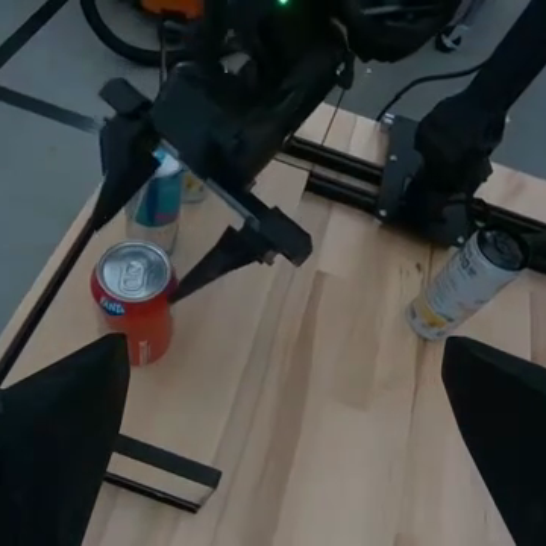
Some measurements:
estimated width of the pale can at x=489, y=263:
52 mm.
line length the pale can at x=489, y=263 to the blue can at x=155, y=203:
307 mm.
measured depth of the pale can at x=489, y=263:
447 mm.
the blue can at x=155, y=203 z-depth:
435 mm.
